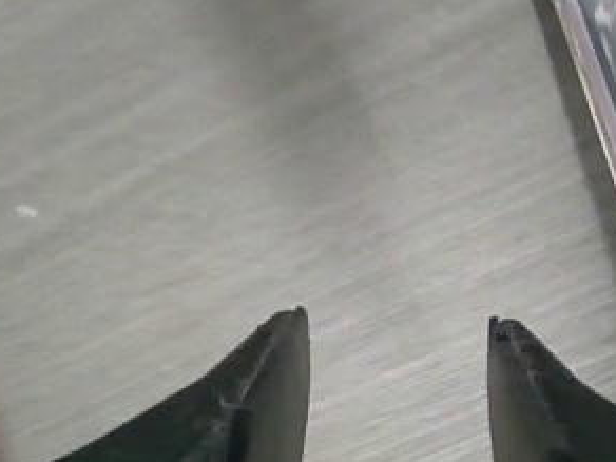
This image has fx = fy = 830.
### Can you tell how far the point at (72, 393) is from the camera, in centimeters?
25.8 centimeters

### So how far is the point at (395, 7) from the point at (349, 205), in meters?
0.054 meters

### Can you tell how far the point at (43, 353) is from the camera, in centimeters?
25.4 centimeters

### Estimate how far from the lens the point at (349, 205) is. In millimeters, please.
224 millimeters

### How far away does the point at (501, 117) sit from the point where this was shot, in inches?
8.2 inches

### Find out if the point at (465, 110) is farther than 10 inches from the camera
no

